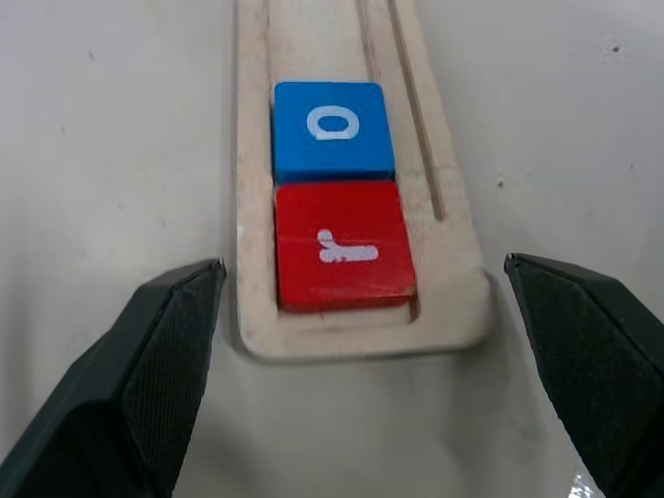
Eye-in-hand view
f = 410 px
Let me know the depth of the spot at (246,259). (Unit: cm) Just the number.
10.0
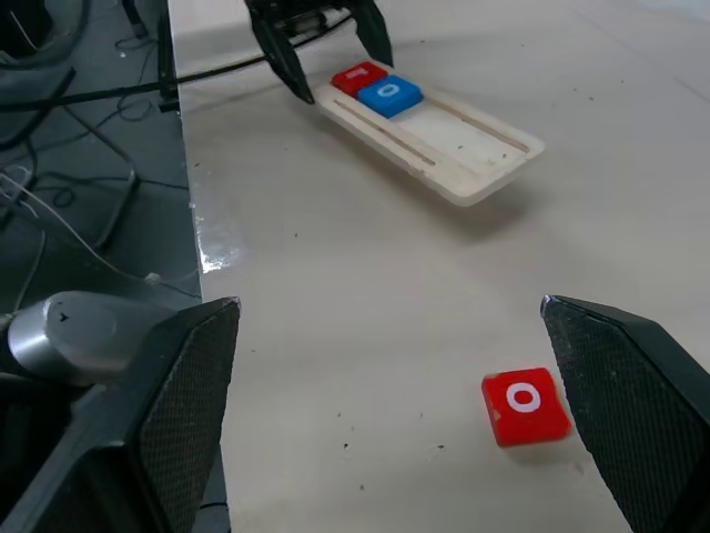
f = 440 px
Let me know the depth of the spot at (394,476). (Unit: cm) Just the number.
17.9
